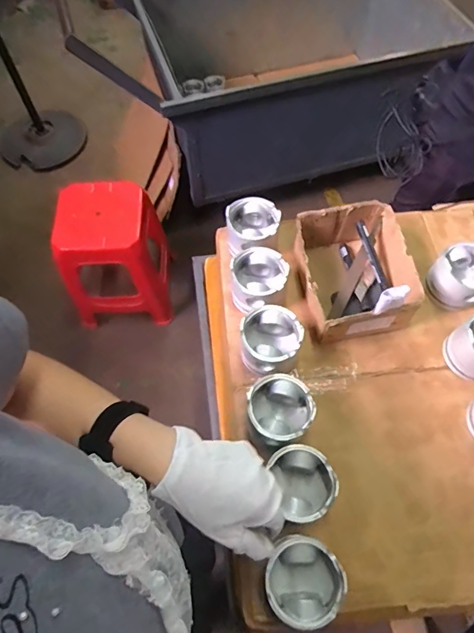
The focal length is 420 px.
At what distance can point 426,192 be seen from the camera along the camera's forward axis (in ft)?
3.565

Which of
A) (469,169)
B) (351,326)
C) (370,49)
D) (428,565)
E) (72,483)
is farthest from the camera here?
(370,49)

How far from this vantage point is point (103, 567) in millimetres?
259

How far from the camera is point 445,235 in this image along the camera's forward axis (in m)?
0.820

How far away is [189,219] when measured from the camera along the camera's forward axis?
5.703 ft

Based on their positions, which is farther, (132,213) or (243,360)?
(132,213)

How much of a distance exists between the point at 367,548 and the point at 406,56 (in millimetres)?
1517

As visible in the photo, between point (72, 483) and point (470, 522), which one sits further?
point (470, 522)

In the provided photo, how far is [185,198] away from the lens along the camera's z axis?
1.695m

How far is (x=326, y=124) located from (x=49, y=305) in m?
1.255

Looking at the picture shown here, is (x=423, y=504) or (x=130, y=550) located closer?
(x=130, y=550)

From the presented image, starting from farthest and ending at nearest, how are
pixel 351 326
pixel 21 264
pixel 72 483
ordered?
pixel 21 264 → pixel 351 326 → pixel 72 483

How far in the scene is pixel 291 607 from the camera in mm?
497

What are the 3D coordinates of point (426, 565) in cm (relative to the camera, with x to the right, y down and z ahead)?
(25.0, 32.8, 55.8)

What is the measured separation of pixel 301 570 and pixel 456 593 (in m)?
0.203

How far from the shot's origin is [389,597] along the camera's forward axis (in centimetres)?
55.0

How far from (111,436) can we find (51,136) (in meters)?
2.101

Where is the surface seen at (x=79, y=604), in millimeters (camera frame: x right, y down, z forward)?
(-90, 165, 243)

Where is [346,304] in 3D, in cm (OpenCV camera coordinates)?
(18.5, -2.0, 71.5)

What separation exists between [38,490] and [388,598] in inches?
20.24

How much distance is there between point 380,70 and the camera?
1.415 m

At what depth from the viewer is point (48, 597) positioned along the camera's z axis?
0.230m

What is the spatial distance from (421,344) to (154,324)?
1211 millimetres
